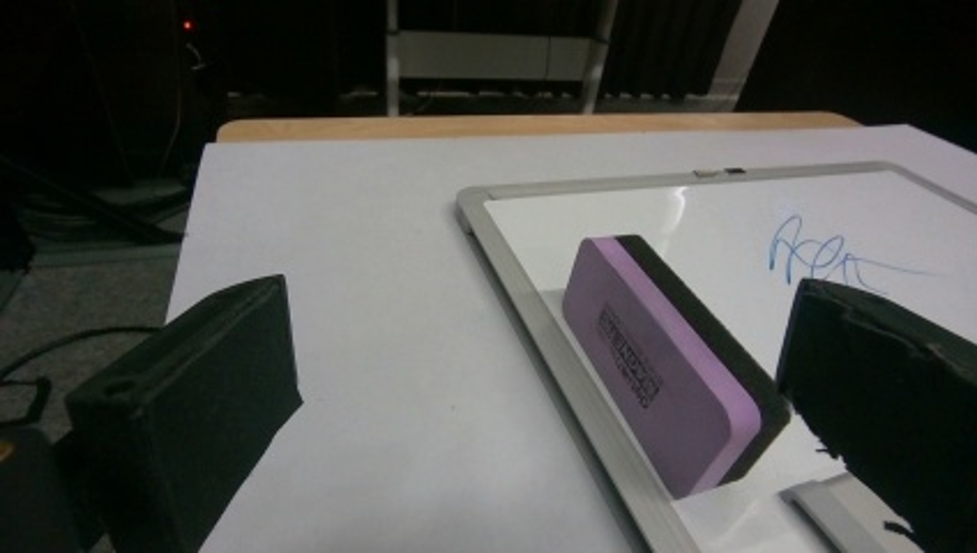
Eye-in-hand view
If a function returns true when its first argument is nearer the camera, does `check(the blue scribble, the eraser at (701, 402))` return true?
No

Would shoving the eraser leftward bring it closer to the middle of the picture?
Yes

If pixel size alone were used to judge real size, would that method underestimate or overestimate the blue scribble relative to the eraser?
Underestimate

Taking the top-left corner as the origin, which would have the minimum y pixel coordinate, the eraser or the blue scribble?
The blue scribble

